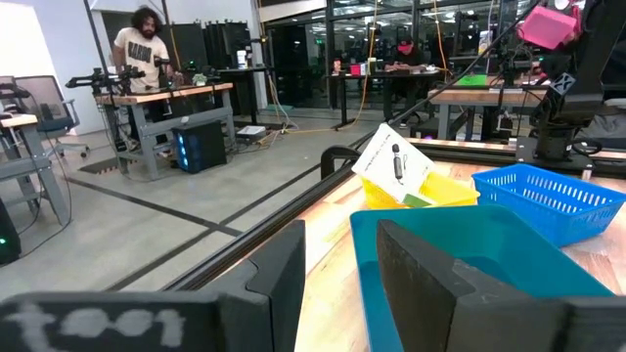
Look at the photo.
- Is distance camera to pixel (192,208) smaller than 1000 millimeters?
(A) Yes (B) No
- (B) No
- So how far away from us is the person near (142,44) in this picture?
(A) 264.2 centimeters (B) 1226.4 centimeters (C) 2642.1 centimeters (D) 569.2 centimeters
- (A) 264.2 centimeters
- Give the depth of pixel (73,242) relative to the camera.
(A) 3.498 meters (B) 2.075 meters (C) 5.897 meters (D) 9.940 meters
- (B) 2.075 meters
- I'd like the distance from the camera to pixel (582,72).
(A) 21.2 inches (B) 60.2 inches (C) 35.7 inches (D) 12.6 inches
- (A) 21.2 inches
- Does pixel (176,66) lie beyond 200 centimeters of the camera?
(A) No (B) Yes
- (B) Yes
